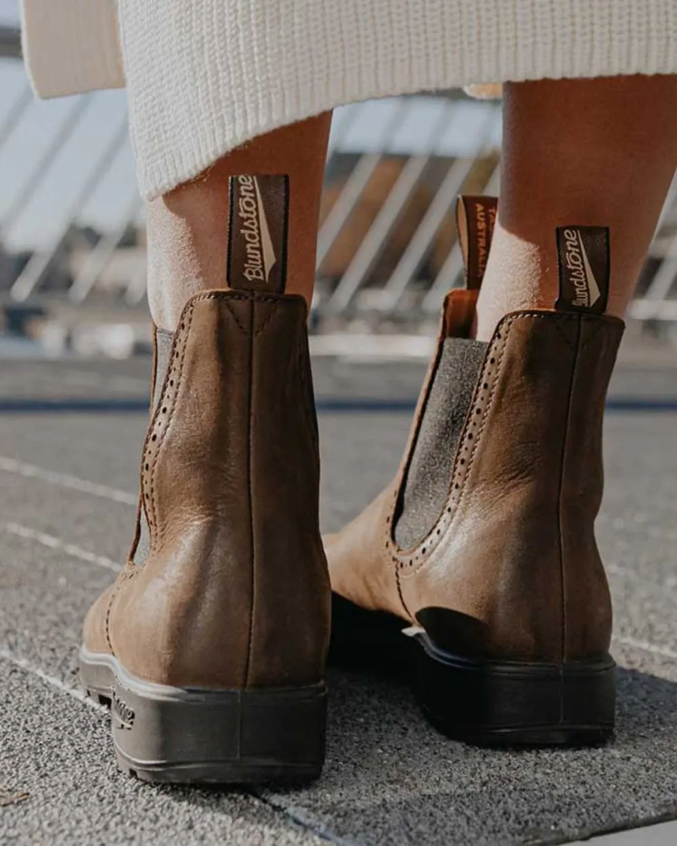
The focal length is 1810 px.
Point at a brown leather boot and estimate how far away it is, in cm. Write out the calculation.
Location: (499, 524)
Edge pixels: (466, 740), (571, 227)
Size in the image = √((571 - 466)² + (740 - 227)²) = 524 px
Physical size ≈ 22.4 cm
Distance from the camera = focal length · physical size / size in the image = 1810 · 22.4 / 524 = 77.4 cm
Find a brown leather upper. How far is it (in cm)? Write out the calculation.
Location: (227, 511)
Edge pixels: (210, 683), (250, 294)
Size in the image = √((250 - 210)² + (683 - 294)²) = 391 px
Physical size ≈ 15.7 cm
Distance from the camera = focal length · physical size / size in the image = 1810 · 15.7 / 391 = 72.7 cm
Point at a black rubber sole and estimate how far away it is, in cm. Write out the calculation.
Location: (484, 687)
Edge pixels: (332, 639), (611, 727)
Size in the image = √((611 - 332)² + (727 - 639)²) = 293 px
Physical size ≈ 12.4 cm
Distance from the camera = focal length · physical size / size in the image = 1810 · 12.4 / 293 = 76.6 cm
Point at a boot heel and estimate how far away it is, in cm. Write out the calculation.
Location: (209, 728)
Edge pixels: (87, 689), (322, 747)
Size in the image = √((322 - 87)² + (747 - 689)²) = 242 px
Physical size ≈ 9.4 cm
Distance from the camera = focal length · physical size / size in the image = 1810 · 9.4 / 242 = 70.3 cm
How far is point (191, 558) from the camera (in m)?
0.72
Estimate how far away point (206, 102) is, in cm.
68.4
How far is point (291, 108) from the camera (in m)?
0.68
